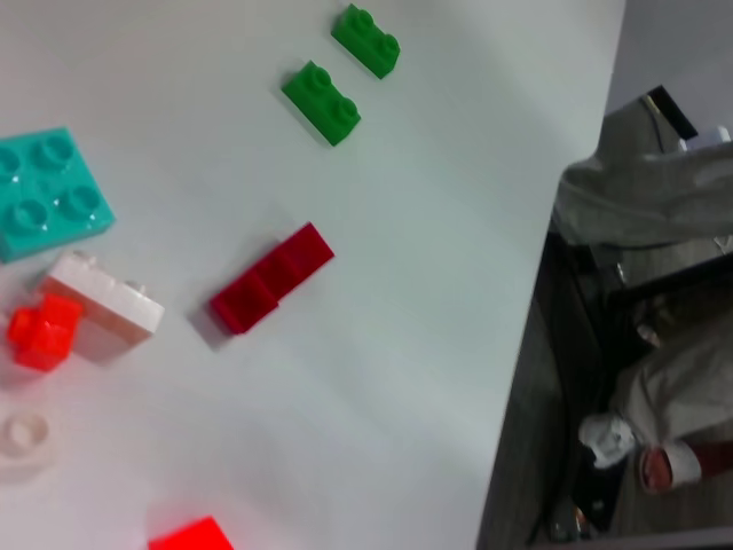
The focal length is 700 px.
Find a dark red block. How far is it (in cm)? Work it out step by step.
Location: (272, 279)
Edges: (217, 323), (322, 238)
Size in the image = √((322 − 217)² + (323 − 238)²) = 135 px
Actual size ≈ 4.8 cm
Depth = focal length × actual size ÷ size in the image = 700 × 4.8 ÷ 135 = 24.9 cm
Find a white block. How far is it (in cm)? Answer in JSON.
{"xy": [104, 305], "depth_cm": 19.0}
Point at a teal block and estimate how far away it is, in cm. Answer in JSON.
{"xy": [52, 193], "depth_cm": 19.7}
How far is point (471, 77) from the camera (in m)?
0.380
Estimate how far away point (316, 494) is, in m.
0.228
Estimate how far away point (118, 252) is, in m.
0.213
